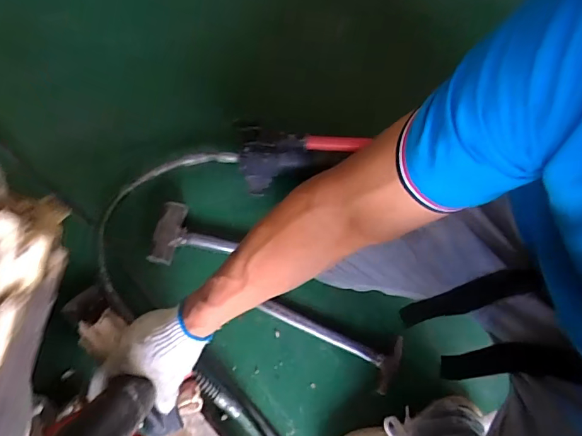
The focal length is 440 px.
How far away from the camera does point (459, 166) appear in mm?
294

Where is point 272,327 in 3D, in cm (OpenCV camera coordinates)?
(-3.1, 18.6, 74.6)

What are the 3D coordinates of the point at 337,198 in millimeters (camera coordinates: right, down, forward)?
(39, -17, 378)

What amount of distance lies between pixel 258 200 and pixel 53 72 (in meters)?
0.45

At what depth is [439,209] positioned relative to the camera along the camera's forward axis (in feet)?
1.07

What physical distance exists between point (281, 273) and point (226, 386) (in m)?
0.34

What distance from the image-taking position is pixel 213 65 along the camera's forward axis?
0.82 m

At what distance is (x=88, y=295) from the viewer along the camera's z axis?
2.369 feet

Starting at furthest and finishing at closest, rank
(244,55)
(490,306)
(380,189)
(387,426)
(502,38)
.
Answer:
(244,55), (387,426), (490,306), (380,189), (502,38)

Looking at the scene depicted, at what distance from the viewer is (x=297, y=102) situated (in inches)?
36.51

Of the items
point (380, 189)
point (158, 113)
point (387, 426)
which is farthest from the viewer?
point (158, 113)

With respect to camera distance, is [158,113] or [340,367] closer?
[340,367]

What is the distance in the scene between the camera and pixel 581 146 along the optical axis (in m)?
0.23

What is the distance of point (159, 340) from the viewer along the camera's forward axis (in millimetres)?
508

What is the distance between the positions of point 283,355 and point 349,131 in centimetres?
54.0

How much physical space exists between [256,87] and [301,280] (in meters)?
0.54

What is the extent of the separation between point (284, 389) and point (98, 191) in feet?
1.60

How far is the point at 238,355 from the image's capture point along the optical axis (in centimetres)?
72.8

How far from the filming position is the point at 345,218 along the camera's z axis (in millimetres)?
389

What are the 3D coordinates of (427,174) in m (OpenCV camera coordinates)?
(0.096, -0.030, 0.309)

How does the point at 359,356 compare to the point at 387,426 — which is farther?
the point at 359,356

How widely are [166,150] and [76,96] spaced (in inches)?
8.20

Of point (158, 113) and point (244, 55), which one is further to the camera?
point (158, 113)
